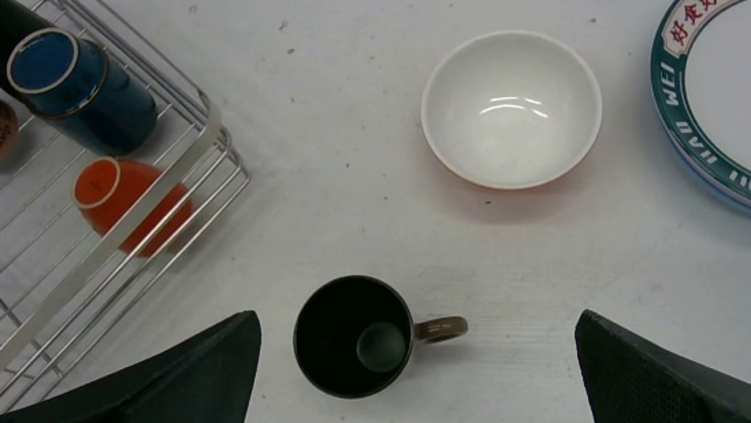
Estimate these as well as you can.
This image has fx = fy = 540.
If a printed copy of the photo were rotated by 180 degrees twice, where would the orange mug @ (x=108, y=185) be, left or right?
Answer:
left
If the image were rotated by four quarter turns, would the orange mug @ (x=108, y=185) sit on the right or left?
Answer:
left
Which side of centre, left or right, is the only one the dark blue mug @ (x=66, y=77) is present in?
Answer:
left
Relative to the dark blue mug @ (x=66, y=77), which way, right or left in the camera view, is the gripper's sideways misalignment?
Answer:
right
